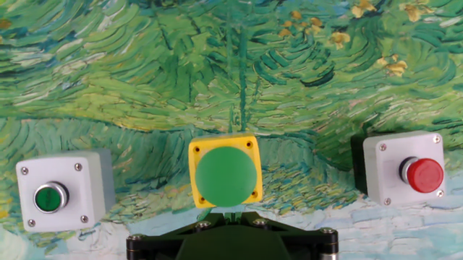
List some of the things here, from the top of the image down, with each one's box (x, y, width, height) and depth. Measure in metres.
white red button box: [363, 131, 83, 75], 0.338 m
yellow green push button: [195, 147, 62, 60], 0.319 m
yellow green push button: [34, 182, 35, 31], 0.314 m

